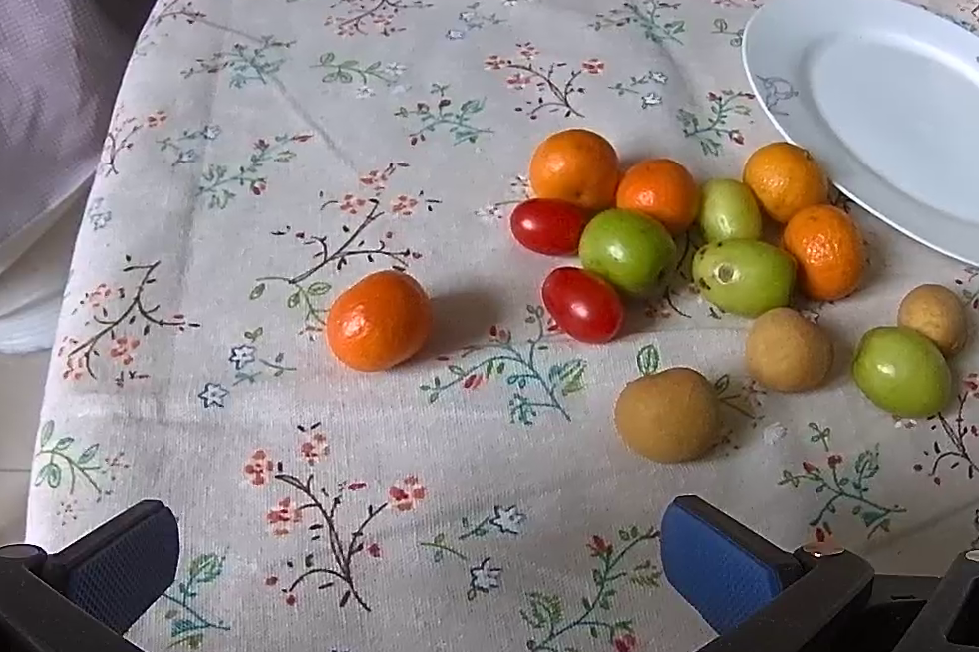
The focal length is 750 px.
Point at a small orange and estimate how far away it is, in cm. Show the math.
Position in the image: (378, 324)
Endpoints: (330, 346), (428, 297)
Apparent size = √((428 - 330)² + (346 - 297)²) = 110 px
Actual size ≈ 3.3 cm
Distance from the camera = focal length × actual size / apparent size = 750 × 3.3 / 110 = 22.5 cm
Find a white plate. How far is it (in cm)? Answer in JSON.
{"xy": [920, 122], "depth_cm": 29.1}
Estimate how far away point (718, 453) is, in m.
0.212
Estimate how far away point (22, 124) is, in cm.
50.2
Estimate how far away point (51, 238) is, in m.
0.581
